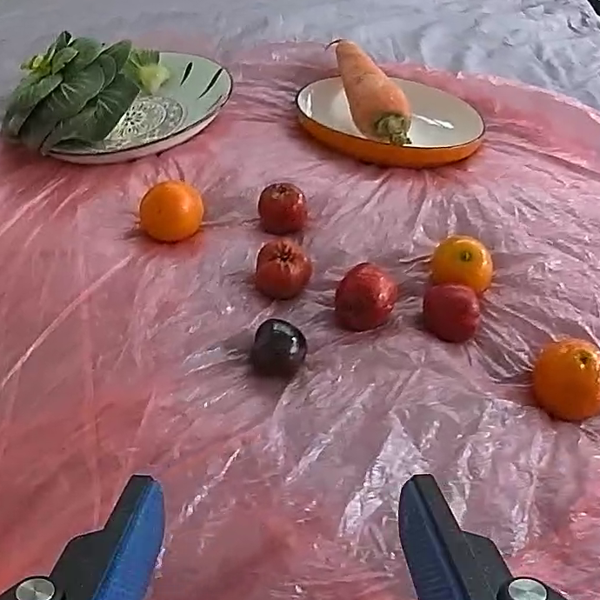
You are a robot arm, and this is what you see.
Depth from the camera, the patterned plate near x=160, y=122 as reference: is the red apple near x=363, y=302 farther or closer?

Closer

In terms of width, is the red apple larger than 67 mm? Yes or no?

No

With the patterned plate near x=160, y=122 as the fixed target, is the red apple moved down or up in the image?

Up

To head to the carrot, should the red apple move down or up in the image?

Up

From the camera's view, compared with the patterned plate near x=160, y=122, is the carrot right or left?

Right

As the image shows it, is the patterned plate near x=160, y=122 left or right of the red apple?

Left

